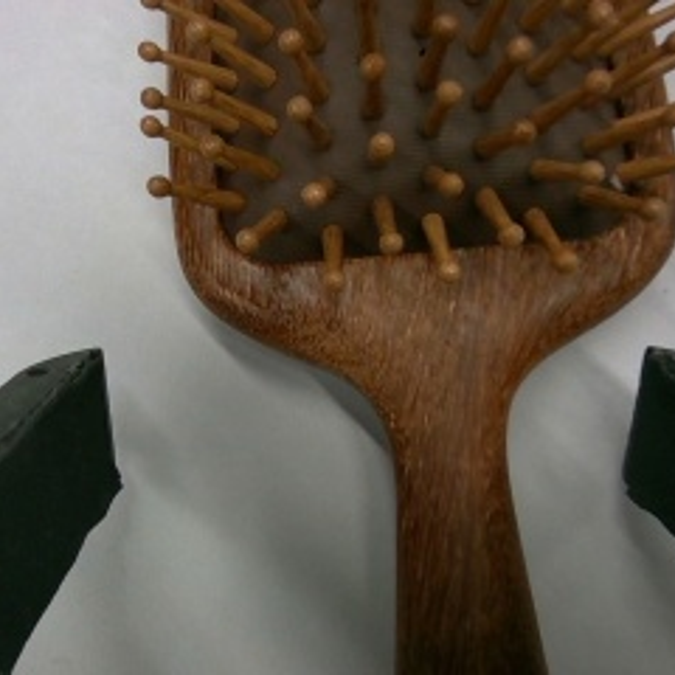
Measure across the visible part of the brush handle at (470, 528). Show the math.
Actual size: about 1.7 cm
Edges: (400, 532), (515, 527)
Size in pixels = sqrt((515 - 400)^2 + (532 - 527)^2) = 115 px
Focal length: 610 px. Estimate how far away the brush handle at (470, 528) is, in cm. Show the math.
Depth = focal length * actual size / size in pixels = 610 * 1.7 / 115 = 9.0 cm
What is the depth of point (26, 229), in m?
0.12
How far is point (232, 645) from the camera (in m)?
0.10
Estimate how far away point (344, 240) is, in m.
0.09
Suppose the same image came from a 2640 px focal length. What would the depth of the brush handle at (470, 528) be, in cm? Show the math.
Depth = focal length * actual size / size in pixels = 2640 * 1.7 / 115 = 39.0 cm
